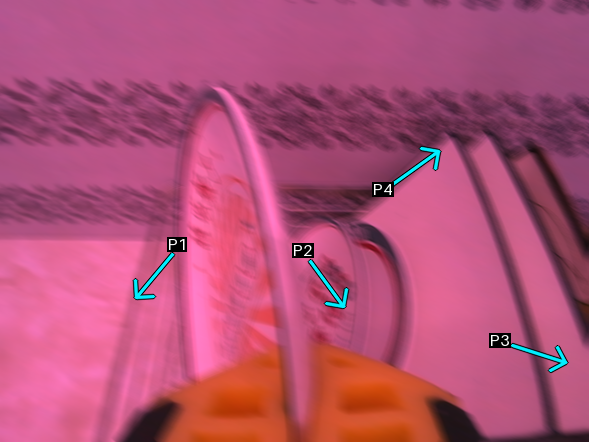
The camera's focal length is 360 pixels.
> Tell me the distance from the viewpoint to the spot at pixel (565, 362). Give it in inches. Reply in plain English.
In this image, the depth of the spot at pixel (565, 362) is roughly 7.8 in.
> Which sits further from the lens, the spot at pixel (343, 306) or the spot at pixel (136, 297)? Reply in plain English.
Of the spot at pixel (136, 297) and the spot at pixel (343, 306), the more distant from the viewpoint is the spot at pixel (136, 297).
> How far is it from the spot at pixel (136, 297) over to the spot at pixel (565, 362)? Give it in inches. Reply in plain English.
The distance separating the spot at pixel (136, 297) and the spot at pixel (565, 362) is roughly 15.9 in.
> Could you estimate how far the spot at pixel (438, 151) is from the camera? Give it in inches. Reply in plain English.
Along the camera's viewing axis, the spot at pixel (438, 151) is 11.7 in out.
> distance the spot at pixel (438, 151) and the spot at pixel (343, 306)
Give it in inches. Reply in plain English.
The spot at pixel (438, 151) and the spot at pixel (343, 306) sit about 5.9 in from each other.
